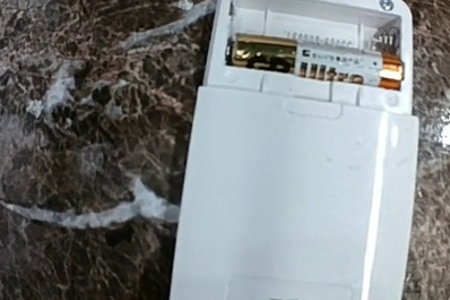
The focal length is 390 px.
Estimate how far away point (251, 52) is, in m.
0.093
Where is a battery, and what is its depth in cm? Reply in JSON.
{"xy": [320, 62], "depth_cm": 9.1}
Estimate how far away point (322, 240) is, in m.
0.083
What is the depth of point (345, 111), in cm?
8.8
